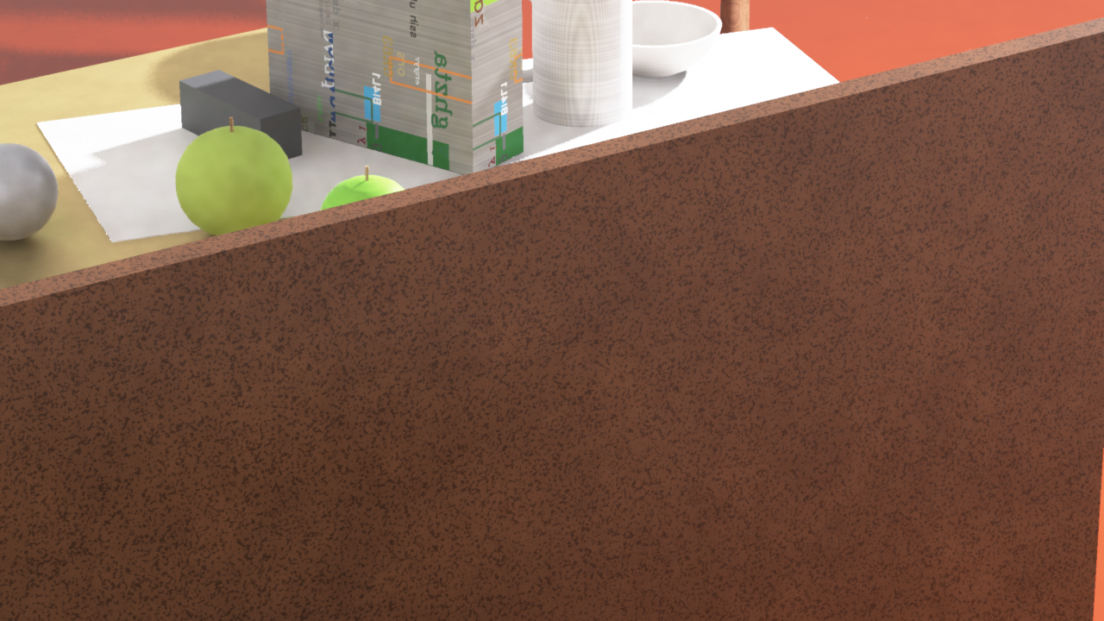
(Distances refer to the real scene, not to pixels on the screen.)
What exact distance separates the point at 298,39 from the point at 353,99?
0.201ft

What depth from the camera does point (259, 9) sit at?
498.0cm

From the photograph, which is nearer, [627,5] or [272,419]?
[272,419]

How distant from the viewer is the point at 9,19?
4.948m

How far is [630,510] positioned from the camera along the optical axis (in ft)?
7.005

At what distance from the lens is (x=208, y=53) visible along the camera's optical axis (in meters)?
2.850

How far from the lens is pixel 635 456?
2123 millimetres

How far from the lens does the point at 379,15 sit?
2.609m

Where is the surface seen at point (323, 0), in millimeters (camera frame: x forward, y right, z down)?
(2637, -164, -223)

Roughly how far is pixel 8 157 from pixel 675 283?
1.935 ft

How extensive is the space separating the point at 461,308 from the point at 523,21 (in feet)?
9.642

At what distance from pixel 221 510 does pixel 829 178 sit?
1.371ft

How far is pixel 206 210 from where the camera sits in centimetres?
247.5

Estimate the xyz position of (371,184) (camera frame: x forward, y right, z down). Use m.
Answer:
(2.439, -0.120, -0.084)

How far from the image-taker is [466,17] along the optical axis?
2.561 m

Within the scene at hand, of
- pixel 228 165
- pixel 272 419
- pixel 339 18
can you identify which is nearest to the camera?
pixel 272 419

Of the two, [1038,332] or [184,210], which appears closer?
[1038,332]
